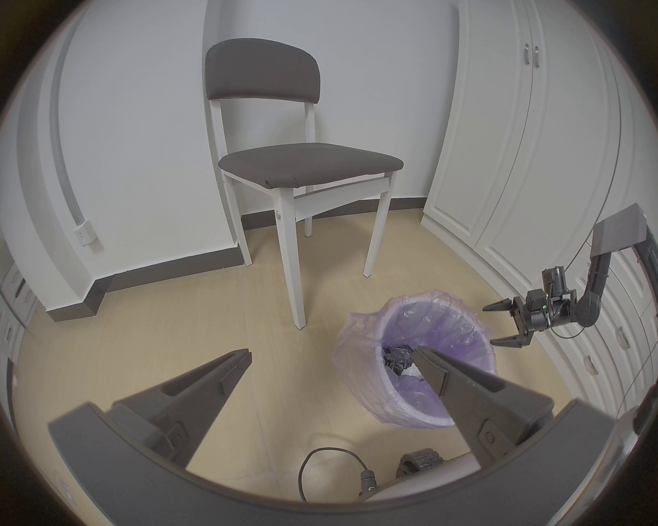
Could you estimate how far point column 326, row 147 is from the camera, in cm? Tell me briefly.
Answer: 45.6 centimeters.
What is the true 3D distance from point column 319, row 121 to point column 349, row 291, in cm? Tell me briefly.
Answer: Just about 77.0 centimeters.
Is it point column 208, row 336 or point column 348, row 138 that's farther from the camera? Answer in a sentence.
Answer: Point column 348, row 138 is more distant.
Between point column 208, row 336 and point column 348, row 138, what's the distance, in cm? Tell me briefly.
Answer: Around 102.6 centimeters, point to point.
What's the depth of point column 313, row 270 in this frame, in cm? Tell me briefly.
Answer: Estimated at 70.8 centimeters.
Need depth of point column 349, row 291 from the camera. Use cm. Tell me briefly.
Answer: Estimated at 63.8 centimeters.
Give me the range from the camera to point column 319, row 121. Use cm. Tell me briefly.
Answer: Looks like 68.4 centimeters.
